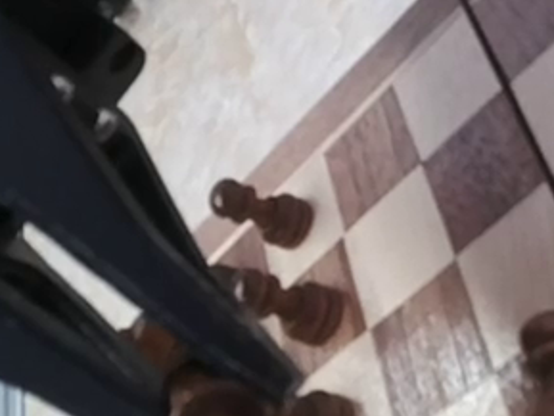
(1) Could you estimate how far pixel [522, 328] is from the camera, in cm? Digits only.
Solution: 17.9
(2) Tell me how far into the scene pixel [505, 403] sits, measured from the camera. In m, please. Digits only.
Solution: 0.192
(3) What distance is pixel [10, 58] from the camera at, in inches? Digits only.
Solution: 5.8
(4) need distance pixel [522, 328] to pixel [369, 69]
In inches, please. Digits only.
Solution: 4.4
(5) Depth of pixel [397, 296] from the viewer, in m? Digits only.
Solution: 0.229
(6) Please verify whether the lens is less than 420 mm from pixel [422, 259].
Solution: yes
